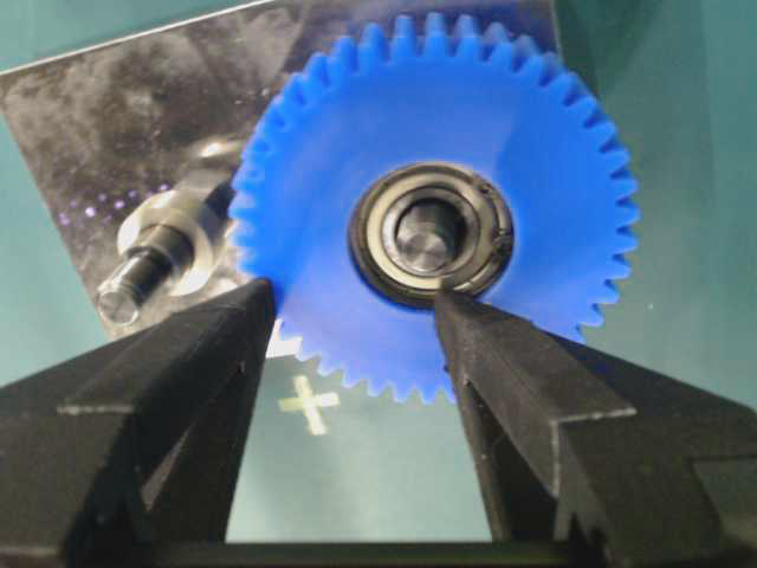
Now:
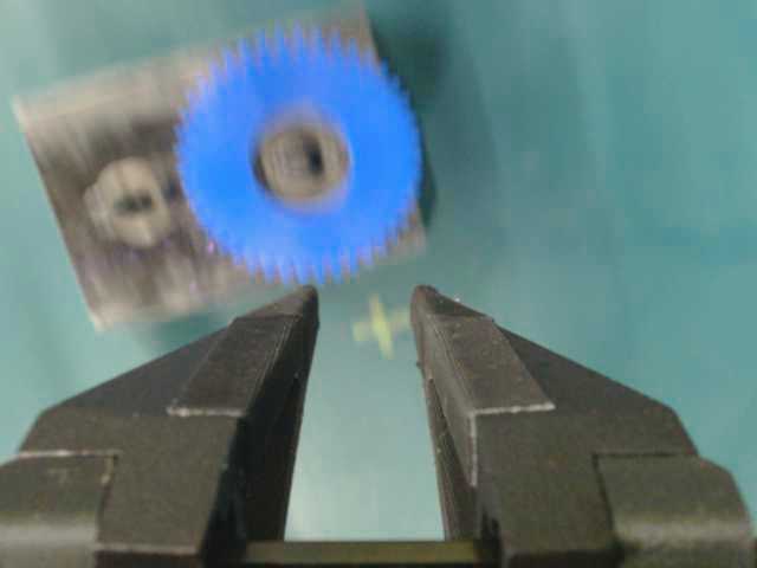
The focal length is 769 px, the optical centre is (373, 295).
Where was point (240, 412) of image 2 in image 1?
on the gripper
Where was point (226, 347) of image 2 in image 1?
on the gripper
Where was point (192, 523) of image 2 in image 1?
on the gripper
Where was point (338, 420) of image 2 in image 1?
[438, 481]
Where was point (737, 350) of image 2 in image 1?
out of view
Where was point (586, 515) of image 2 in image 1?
on the gripper
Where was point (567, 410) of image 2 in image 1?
on the gripper
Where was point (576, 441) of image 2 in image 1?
on the gripper
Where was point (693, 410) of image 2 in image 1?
out of view
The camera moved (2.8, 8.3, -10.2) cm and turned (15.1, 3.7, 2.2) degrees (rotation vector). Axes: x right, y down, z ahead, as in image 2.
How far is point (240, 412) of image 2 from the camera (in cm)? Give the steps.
In image 1: it moves with the camera, so can't triangulate
Estimated depth ≈ 9.0 cm
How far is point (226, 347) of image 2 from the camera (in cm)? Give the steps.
In image 1: it moves with the camera, so can't triangulate
Estimated depth ≈ 11.1 cm
